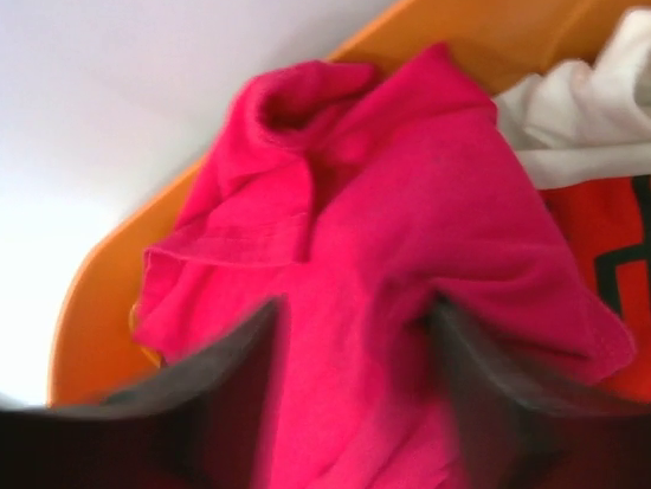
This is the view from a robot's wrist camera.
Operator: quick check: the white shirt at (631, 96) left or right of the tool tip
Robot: Right
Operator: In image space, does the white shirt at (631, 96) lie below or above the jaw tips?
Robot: Above
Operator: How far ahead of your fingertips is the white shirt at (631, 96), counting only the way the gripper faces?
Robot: About 0.061 m
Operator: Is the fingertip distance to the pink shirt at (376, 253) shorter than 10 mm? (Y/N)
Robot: N
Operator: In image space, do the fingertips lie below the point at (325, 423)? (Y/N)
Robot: N
